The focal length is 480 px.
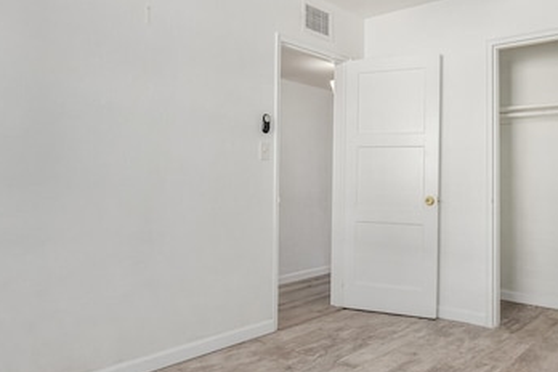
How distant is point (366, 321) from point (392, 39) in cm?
248

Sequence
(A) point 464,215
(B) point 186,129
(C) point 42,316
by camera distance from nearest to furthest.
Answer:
1. (C) point 42,316
2. (B) point 186,129
3. (A) point 464,215

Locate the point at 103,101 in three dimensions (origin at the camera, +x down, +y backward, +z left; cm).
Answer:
(-46, -271, 93)

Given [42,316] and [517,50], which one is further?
[517,50]

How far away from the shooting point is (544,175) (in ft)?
13.5

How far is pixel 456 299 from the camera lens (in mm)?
3724

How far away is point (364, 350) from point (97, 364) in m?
1.59

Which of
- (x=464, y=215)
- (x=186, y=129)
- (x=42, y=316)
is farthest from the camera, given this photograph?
(x=464, y=215)

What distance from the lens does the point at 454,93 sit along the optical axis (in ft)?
12.3

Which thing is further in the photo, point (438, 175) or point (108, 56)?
point (438, 175)

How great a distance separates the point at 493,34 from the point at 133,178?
2.82m

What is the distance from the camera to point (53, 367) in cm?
256

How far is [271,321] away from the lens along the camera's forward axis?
3.57m

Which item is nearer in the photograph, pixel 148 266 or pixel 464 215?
pixel 148 266

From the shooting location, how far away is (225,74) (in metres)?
3.25

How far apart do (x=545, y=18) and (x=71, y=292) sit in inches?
139

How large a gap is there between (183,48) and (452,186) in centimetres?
230

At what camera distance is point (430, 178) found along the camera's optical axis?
3762 mm

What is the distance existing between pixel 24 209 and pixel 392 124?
271 cm

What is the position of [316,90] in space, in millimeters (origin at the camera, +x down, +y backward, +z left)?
(-1190, -5874, -493)

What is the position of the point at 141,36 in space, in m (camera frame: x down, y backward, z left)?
(-0.87, -2.86, 0.77)

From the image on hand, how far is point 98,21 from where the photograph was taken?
2.69 metres

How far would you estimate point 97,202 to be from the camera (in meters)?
2.69
